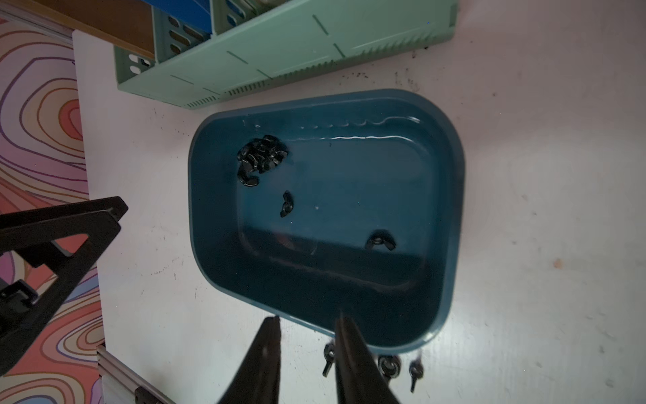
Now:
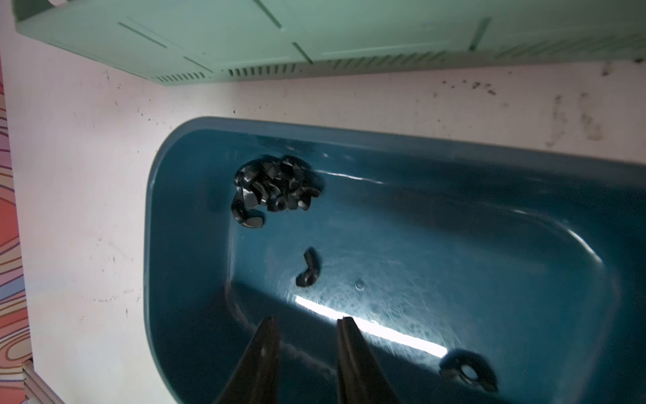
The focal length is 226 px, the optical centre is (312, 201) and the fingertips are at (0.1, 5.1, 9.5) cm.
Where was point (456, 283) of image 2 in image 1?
[365, 189]
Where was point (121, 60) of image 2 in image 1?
[168, 96]
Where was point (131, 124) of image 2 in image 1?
[172, 140]
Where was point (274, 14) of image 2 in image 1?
[242, 57]
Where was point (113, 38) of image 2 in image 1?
[166, 84]
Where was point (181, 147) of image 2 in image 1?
[204, 136]
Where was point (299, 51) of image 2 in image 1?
[262, 73]
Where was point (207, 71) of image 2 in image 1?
[216, 94]
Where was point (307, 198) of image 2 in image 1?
[279, 157]
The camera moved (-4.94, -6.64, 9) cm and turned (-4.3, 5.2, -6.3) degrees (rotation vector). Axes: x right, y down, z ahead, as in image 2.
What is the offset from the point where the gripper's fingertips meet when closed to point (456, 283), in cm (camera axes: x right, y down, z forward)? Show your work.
Match in image 1: (365, 189)
Lens distortion: small
Corrected for the turn = (365, 189) rotated by (4.3, -5.2, 6.3) degrees = (346, 177)
Shift in x = 346 - 456 = -110 px
Pixels from centre = 346 - 312 = 34 px
Depth = (focal length × move right - pixels from centre × move ahead) / shift = (226 × (-4.94) - 34 × 9) / (-110) = (-1116.44 - 306) / (-110) = -1422.44 / (-110) = 12.9 cm
Right of the camera ≈ 8.2 cm
Down from the camera ≈ 4.4 cm
From the fingertips = (right, down, depth) - fingertips = (8.2, 4.4, 12.9) - (0.1, 5.1, 9.5) = (8.1, -0.7, 3.4) cm
Between the fingers? no
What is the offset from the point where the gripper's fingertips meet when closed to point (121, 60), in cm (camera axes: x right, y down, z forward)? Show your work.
Match in image 1: (168, 96)
Lens distortion: small
Corrected for the turn = (168, 96) rotated by (4.3, -5.2, 6.3) degrees = (145, 48)
Shift in x = 145 - 121 = 24 px
Pixels from centre = 145 - 312 = -167 px
Depth = (focal length × move right - pixels from centre × move ahead) / shift = (226 × (-4.94) - (-167) × 9) / 24 = (-1116.44 - (-1503)) / 24 = 386.56 / 24 = 16.1 cm
Right of the camera ≈ -13.6 cm
Down from the camera ≈ -9.4 cm
From the fingertips = (right, down, depth) - fingertips = (-13.6, -9.4, 16.1) - (0.1, 5.1, 9.5) = (-13.7, -14.5, 6.6) cm
Between the fingers? no
